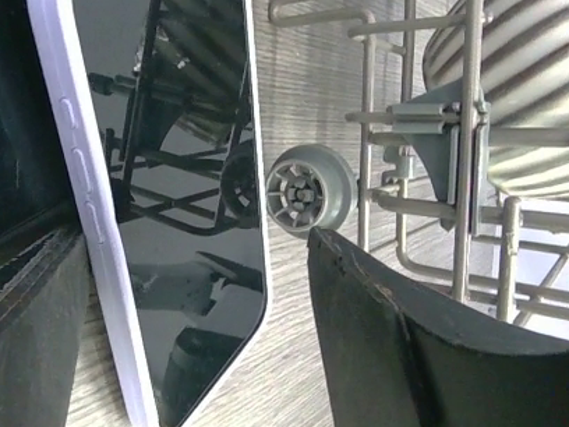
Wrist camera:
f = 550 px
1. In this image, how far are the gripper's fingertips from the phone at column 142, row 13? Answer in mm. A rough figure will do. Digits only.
61
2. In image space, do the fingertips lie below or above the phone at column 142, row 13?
below
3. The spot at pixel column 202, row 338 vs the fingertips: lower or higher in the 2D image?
lower
